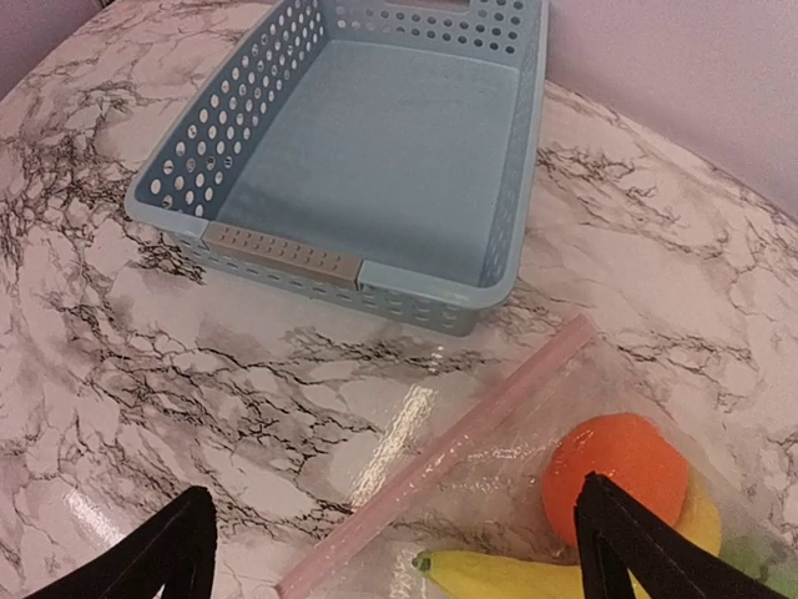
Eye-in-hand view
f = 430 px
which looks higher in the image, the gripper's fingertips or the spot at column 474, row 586 The gripper's fingertips are higher in the image.
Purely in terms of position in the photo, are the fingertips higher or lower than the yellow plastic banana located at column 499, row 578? The fingertips are higher in the photo.
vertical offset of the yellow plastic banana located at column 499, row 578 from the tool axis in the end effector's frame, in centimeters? Go 8.5 centimeters down.
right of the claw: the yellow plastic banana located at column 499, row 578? Yes
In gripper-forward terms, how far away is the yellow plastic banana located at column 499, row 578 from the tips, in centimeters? Close to 2.2 centimeters.
